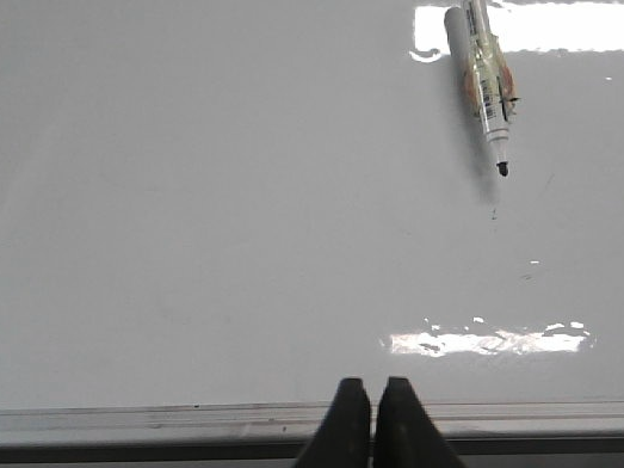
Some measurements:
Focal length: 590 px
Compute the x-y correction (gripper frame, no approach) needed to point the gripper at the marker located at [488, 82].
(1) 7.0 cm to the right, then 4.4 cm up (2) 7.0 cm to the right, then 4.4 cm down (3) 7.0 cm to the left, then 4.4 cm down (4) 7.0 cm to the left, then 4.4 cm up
(1)
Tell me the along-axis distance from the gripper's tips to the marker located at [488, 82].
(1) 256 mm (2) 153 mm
(1)
